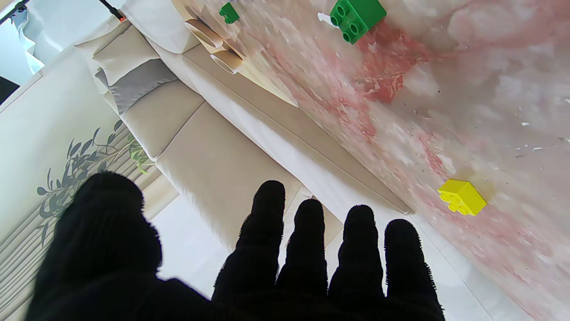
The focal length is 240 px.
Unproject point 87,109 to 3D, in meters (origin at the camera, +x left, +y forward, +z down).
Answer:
(0.686, 0.824, -0.187)

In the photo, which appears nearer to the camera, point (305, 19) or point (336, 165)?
point (305, 19)

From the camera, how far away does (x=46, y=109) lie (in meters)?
0.787

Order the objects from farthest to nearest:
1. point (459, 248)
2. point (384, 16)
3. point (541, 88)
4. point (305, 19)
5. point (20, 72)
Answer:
1. point (20, 72)
2. point (459, 248)
3. point (305, 19)
4. point (384, 16)
5. point (541, 88)

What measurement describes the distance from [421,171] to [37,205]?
122.8 cm

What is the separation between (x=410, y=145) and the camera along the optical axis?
0.289 m

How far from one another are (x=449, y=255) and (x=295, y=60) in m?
0.424

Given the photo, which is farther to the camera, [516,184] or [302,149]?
[302,149]

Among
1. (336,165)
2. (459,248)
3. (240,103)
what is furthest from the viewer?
(240,103)

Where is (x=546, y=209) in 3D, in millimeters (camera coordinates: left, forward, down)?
(-205, 189, 36)

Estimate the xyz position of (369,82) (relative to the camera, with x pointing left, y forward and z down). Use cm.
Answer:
(-8.7, 25.9, -8.7)

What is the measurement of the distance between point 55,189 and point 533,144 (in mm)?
1239

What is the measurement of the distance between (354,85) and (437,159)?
0.411 feet

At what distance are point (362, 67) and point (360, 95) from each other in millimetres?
50

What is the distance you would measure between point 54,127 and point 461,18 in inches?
43.99

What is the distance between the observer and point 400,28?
17.7 cm

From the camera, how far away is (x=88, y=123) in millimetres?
835

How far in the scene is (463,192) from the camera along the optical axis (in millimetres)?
247

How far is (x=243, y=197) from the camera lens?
1.977 feet

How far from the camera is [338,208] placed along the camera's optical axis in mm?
519

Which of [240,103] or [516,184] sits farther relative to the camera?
[240,103]

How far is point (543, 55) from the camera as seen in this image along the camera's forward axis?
0.118 meters

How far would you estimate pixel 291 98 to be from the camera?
1.825 feet
